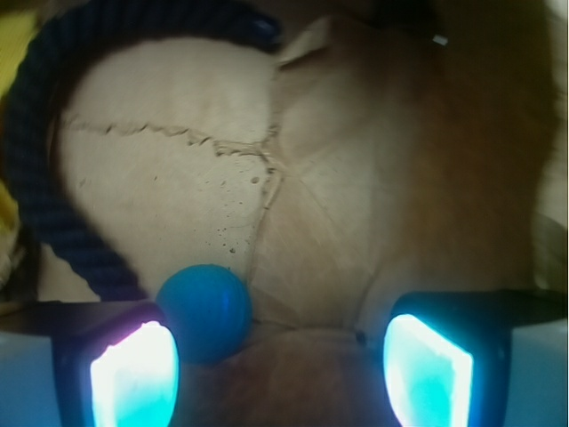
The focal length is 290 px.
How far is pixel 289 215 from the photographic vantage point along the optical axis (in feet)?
0.467

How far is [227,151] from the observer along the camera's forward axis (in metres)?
0.142

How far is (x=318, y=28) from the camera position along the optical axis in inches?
4.60

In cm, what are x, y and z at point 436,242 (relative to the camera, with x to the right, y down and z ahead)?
(7.1, 1.1, 12.2)

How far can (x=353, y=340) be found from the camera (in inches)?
5.42

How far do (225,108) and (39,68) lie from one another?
84mm

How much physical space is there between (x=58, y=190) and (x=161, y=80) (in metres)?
0.071

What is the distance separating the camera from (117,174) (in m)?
0.137

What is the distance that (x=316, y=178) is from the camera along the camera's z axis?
14.2 cm

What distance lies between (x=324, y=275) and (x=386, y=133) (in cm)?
7.3

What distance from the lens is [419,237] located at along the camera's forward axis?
129mm

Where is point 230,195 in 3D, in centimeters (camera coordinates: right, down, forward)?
(-1.9, -1.1, 14.4)

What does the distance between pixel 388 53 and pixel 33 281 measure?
0.646 feet

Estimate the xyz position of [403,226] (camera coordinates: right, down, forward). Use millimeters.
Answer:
(62, 4, 135)

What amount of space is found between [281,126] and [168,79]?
59mm

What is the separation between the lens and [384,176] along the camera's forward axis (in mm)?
138

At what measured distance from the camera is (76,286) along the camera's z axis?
0.442ft

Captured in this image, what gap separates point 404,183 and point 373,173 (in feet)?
0.048
